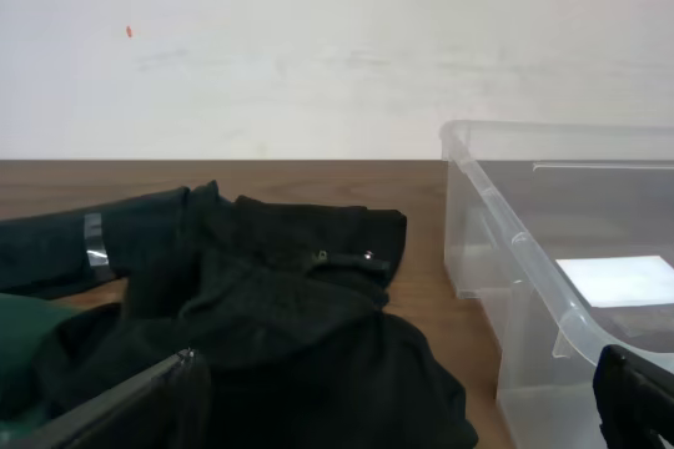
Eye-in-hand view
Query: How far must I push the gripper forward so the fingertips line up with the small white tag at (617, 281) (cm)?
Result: 24.9 centimeters.
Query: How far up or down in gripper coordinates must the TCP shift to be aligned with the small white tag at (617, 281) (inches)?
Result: Down by 5.6 inches.
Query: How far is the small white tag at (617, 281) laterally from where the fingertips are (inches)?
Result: Right by 8.3 inches.
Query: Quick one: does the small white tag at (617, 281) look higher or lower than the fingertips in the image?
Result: Higher.
